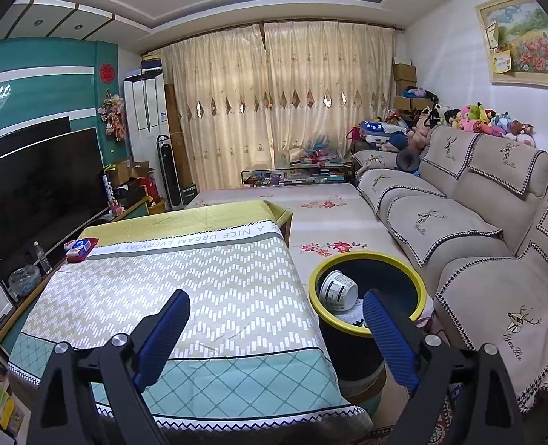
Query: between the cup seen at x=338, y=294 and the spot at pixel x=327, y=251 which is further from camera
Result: The spot at pixel x=327, y=251.
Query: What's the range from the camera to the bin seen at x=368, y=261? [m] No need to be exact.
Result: 0.5 meters.
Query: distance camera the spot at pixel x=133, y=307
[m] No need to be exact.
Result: 0.3 meters.
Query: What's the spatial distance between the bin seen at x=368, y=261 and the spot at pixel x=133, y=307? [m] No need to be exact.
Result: 0.5 meters.
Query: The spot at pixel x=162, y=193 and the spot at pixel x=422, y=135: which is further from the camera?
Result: The spot at pixel x=162, y=193.
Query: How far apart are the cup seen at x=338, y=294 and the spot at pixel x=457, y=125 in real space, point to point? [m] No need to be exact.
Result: 2.0 meters.
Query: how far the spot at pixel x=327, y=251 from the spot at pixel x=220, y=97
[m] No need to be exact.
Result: 2.4 meters.
